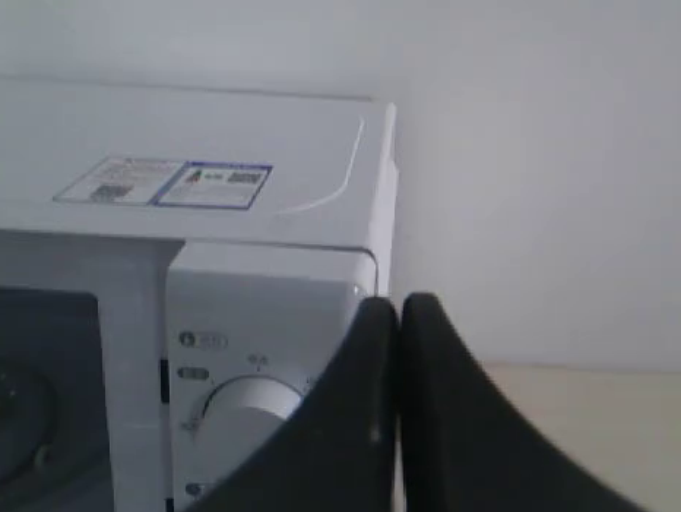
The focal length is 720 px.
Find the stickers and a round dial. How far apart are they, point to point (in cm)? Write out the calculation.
Stickers: at (177, 186), depth ≈ 36.1 cm
Round dial: at (252, 403), depth ≈ 28.1 cm
Difference in the image plane ≈ 9.7 cm
Depth difference = 36.1 − 28.1 = 8.0 cm
Total distance = √(difference in the image plane² + depth difference²) = √(9.7² + 8.0²) = 12.6 cm
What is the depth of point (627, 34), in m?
0.554
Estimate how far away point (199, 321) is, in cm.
28.4
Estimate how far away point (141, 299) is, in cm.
31.2
